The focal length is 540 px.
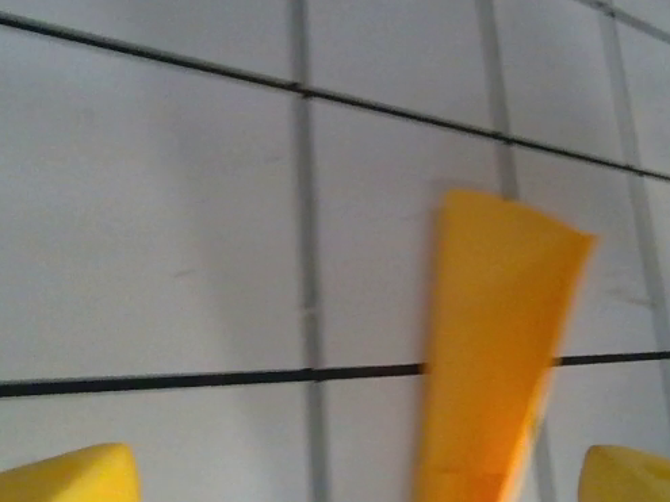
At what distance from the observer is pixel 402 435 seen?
0.592 ft

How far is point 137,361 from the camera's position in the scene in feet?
0.482

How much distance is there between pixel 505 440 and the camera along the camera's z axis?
0.639ft

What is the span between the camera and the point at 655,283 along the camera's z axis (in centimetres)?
27.4

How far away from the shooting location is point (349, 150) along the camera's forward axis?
199 mm

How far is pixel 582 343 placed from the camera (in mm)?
236

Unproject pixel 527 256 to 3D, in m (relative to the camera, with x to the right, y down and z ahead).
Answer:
(0.082, 0.002, 0.227)

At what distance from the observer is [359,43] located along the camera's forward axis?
21.4 centimetres

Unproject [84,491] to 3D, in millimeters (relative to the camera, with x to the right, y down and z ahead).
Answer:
(-36, 35, 76)

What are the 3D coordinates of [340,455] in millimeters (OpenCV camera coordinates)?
(2, 65, 168)

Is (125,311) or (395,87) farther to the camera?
(395,87)

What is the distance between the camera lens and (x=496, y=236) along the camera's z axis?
0.223 metres

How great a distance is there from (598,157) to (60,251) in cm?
25.2

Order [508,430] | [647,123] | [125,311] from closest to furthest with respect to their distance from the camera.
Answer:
[125,311] → [508,430] → [647,123]

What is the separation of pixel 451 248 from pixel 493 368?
0.049 metres

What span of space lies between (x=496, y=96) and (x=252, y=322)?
0.158 meters

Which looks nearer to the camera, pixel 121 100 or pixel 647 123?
pixel 121 100

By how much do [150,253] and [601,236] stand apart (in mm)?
212

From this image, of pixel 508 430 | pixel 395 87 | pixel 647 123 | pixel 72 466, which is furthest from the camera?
pixel 647 123

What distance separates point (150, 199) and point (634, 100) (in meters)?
0.277

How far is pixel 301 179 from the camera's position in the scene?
0.186m

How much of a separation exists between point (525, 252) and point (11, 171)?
0.618 feet
